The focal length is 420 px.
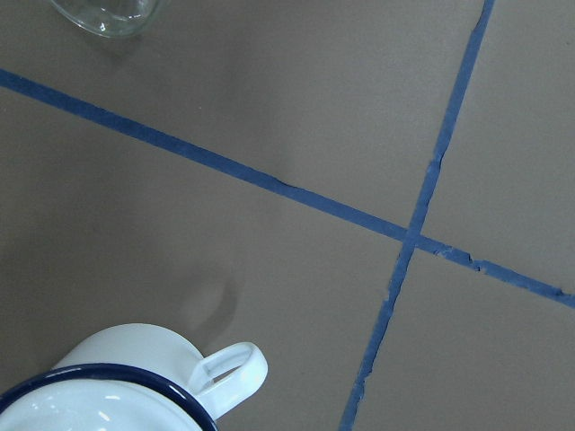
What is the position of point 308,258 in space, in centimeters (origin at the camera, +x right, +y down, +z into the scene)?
(1.4, 2.7, 27.7)

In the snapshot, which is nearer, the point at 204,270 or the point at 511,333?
the point at 204,270

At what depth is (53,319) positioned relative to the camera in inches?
9.88

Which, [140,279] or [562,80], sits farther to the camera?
[562,80]

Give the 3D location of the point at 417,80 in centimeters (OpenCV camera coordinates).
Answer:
(9.0, -9.5, 28.9)

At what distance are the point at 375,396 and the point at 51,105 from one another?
11.01 inches

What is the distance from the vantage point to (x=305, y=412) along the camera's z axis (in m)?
0.278

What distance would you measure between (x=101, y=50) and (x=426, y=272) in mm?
256

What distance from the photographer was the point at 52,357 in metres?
0.251

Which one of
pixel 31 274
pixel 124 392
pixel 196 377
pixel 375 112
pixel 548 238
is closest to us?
pixel 124 392

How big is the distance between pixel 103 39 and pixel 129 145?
0.066 meters

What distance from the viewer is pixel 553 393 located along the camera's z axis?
12.16 inches

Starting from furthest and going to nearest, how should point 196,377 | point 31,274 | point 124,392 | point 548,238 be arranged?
point 548,238 > point 31,274 > point 196,377 > point 124,392

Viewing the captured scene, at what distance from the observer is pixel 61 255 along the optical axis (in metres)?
0.252

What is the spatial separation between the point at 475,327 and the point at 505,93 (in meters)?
0.169

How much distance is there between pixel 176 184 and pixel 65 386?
137 mm

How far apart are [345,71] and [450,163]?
0.098m

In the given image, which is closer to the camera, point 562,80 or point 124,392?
point 124,392

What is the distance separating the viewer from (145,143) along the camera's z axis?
0.260 m

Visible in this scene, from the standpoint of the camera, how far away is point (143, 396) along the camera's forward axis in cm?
16.4

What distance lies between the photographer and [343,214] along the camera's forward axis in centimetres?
28.1

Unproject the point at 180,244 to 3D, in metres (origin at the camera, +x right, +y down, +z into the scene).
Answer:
(-0.068, 0.017, 0.263)

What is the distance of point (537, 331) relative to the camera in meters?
0.306
